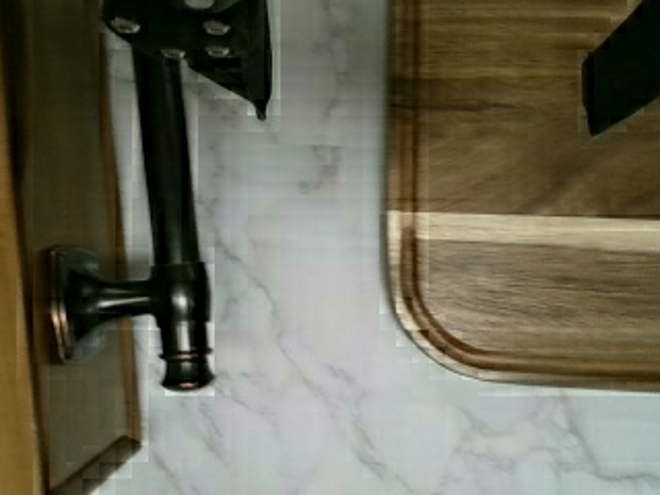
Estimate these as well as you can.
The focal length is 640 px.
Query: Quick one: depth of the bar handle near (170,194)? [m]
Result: 0.280 m
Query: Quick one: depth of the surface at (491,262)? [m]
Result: 0.346 m
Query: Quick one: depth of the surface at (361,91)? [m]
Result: 0.362 m
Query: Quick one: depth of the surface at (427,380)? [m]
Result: 0.360 m
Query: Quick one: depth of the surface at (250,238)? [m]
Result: 0.363 m
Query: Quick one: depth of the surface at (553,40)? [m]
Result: 0.347 m
